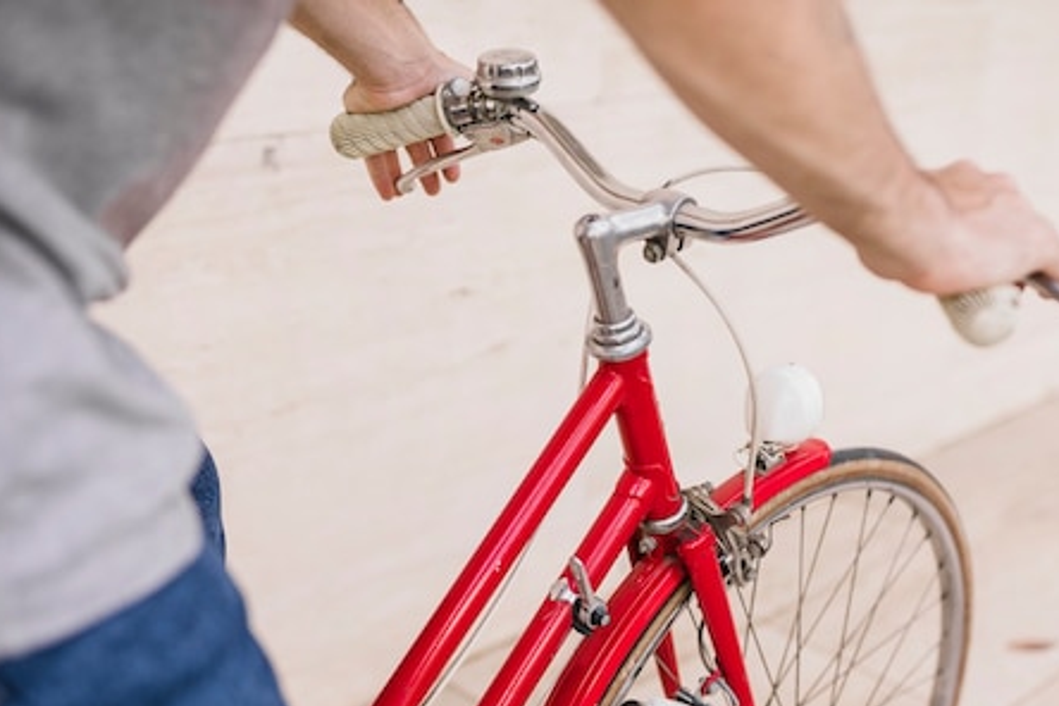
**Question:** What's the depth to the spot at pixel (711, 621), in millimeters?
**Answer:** 1572

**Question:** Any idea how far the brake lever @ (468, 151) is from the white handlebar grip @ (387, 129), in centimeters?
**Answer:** 6.6

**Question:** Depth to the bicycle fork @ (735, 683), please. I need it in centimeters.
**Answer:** 162.6

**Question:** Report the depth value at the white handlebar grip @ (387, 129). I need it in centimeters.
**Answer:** 147.9

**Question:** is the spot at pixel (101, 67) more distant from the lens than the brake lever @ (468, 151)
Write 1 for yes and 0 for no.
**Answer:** 0

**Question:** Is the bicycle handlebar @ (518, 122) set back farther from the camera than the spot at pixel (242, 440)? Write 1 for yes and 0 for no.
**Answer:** 0

